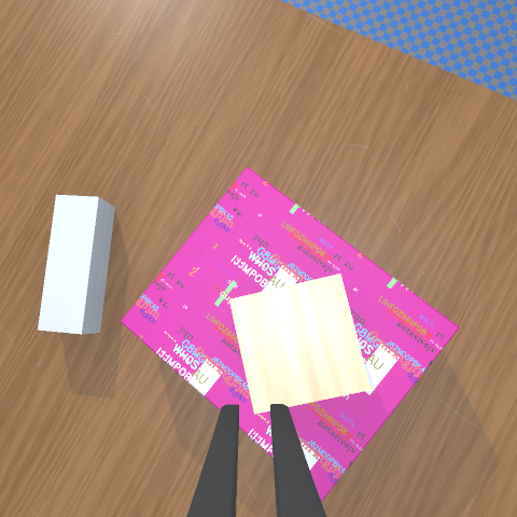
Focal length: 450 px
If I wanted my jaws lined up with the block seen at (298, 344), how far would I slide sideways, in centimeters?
Right 1.9 centimeters
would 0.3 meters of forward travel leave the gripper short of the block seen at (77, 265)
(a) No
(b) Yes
a
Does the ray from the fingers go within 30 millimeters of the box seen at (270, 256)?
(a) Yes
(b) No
a
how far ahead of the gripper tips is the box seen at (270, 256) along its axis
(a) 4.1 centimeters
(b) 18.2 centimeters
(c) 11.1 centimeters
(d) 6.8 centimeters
c
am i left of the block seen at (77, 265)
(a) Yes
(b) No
b
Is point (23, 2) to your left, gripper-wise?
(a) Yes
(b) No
a
